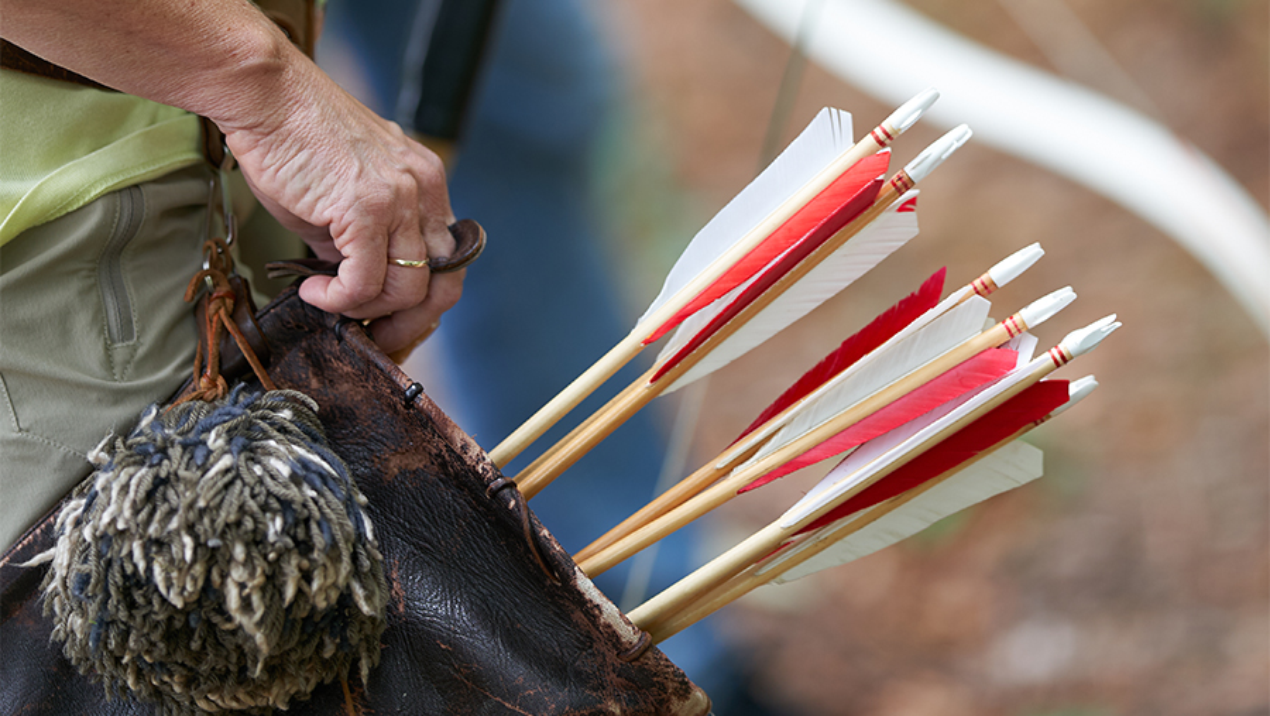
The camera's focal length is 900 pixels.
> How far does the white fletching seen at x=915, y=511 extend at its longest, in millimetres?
I'd say 125 millimetres.
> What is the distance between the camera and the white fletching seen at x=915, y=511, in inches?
14.8 inches, roughly.
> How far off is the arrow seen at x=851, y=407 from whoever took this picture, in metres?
Approximately 0.360 metres.
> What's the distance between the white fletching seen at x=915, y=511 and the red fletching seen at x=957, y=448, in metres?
I get 0.036 metres.
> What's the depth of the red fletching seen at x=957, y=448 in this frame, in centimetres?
About 35.6 centimetres from the camera.
